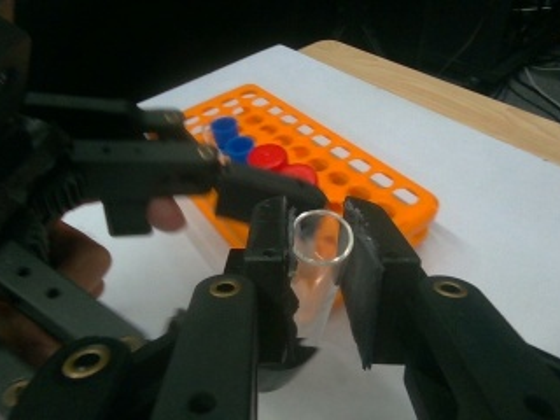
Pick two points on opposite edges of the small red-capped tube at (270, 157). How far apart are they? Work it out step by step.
True span ≈ 2.1 cm
Edge pixels: (247, 157), (287, 157)
Span in pixels = 287 − 247 = 40 px
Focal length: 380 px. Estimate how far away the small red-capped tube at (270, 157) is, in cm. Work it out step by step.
Depth = focal length × true span / span in pixels = 380 × 2.1 / 40 = 19.9 cm
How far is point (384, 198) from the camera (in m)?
0.26
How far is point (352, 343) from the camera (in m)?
0.24
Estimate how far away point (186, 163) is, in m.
0.13
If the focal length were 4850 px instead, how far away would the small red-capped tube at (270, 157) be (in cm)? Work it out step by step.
Depth = focal length × true span / span in pixels = 4850 × 2.1 / 40 = 254.6 cm
